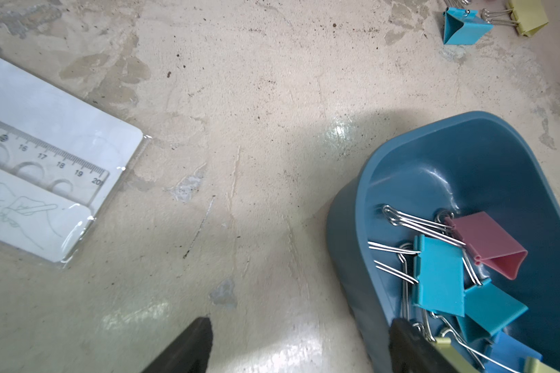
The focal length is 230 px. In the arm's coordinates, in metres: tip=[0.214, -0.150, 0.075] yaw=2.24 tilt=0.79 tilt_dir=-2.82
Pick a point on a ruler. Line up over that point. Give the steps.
Ruler: pixel (73, 169)
Going straight down, the gripper lands at: (277, 306)
Error right in the picture: about -0.117 m
Error up in the picture: about 0.072 m
Picture right, in the arm's axes = (cos(yaw), sin(yaw)) = (cos(2.24), sin(2.24)) = (-0.620, 0.784)
Picture up, in the arm's axes = (-sin(yaw), cos(yaw)) = (-0.784, -0.620)
Move = error right * picture right + error up * picture up = -0.117 * (-0.620, 0.784) + 0.072 * (-0.784, -0.620) = (0.016, -0.136) m
Target = tip + move = (0.214, -0.150) + (0.016, -0.136) = (0.230, -0.286) m
Length of the move = sqrt(0.016^2 + (-0.136)^2) = 0.137 m
Lined up to begin with (within 0.02 m)? 0.137 >= 0.02, so no
